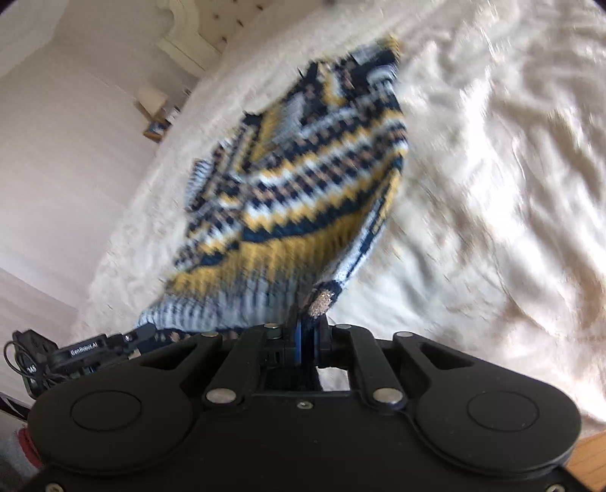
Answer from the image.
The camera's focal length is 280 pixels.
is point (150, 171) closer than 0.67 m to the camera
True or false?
False.
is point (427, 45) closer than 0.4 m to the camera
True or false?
True.
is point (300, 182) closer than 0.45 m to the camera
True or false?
True.
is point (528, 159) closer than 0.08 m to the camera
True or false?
False.
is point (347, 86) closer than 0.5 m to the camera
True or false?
True.
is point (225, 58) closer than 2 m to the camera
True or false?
True.
